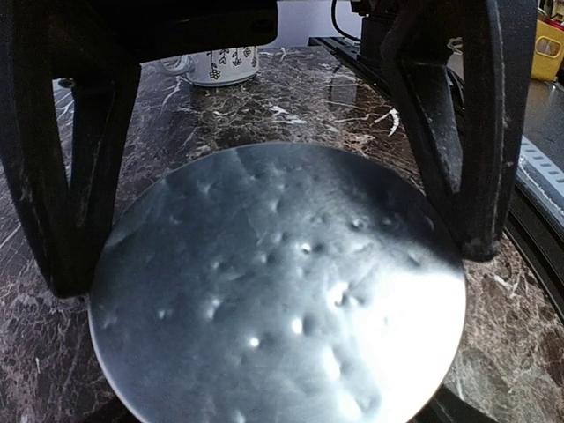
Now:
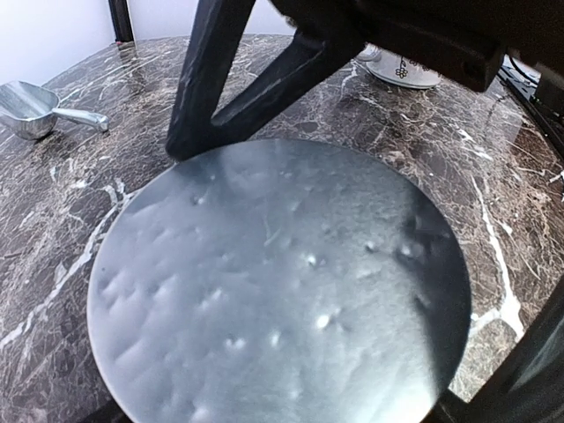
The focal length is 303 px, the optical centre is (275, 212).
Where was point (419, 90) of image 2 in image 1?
[237, 84]
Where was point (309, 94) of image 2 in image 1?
[132, 122]
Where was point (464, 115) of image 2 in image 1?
[281, 92]
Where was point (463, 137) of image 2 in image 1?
[275, 113]
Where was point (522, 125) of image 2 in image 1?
[347, 83]
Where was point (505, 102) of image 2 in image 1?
[331, 68]
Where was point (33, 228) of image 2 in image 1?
out of view
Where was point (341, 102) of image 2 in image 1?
[159, 119]
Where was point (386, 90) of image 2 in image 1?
[204, 94]
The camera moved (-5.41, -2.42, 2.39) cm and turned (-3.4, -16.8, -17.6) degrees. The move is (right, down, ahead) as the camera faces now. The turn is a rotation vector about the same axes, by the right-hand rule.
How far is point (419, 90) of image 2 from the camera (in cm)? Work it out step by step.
Same point in image 1: (237, 84)
Lens distortion: too large to triangulate
Estimated depth ≈ 27.2 cm
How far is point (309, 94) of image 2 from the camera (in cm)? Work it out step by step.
Same point in image 1: (132, 122)
Lens distortion: too large to triangulate
Estimated depth ≈ 25.6 cm
